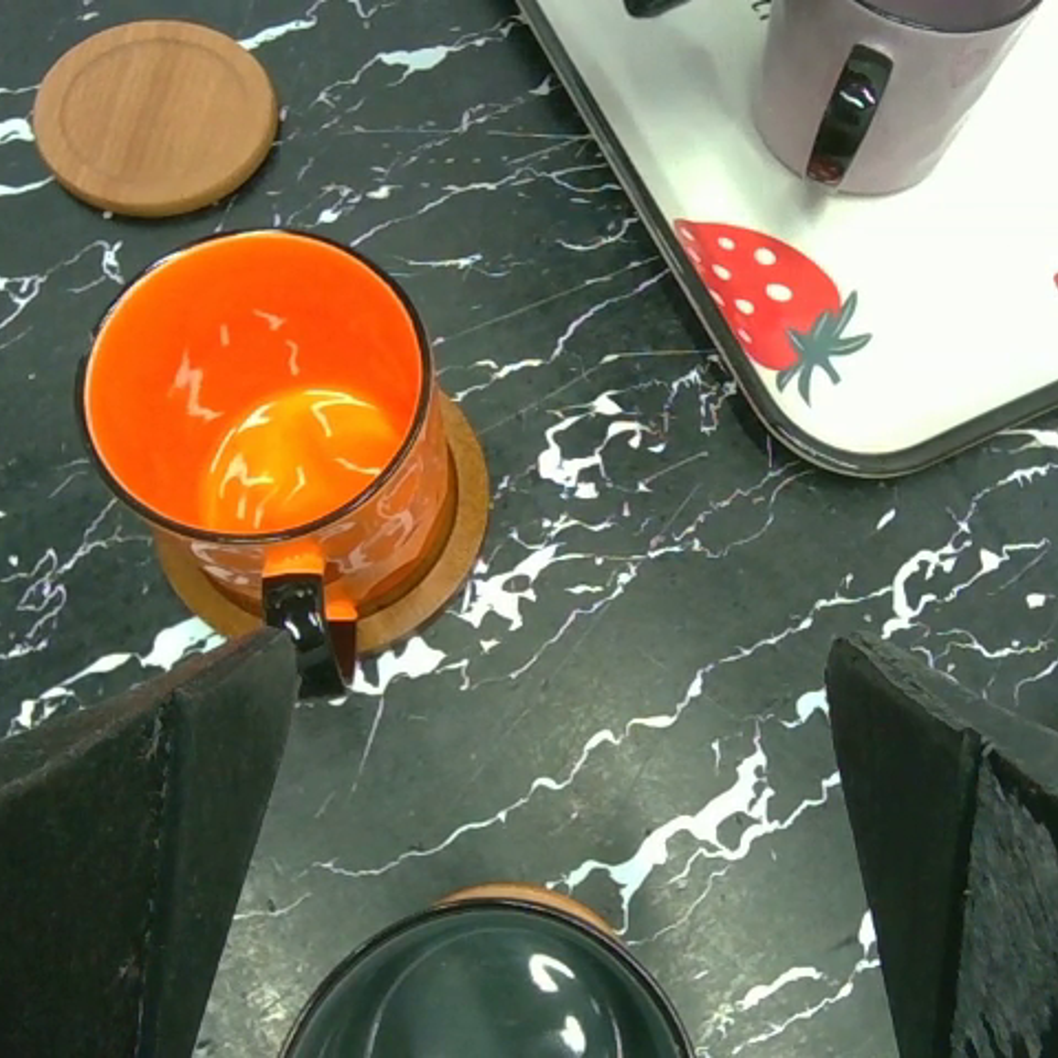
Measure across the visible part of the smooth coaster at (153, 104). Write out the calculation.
Physical size ≈ 9.1 cm
Edges: (34, 119), (276, 119)
Size in the image = 276 - 34 = 242 px
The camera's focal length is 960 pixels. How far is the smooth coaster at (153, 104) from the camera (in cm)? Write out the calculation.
Depth = focal length × physical size / size in the image = 960 × 9.1 / 242 = 36.1 cm
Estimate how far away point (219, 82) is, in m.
0.372
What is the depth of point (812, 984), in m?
0.290
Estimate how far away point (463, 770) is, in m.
0.302
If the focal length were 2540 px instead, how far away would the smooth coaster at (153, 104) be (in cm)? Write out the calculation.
Depth = focal length × physical size / size in the image = 2540 × 9.1 / 242 = 95.5 cm
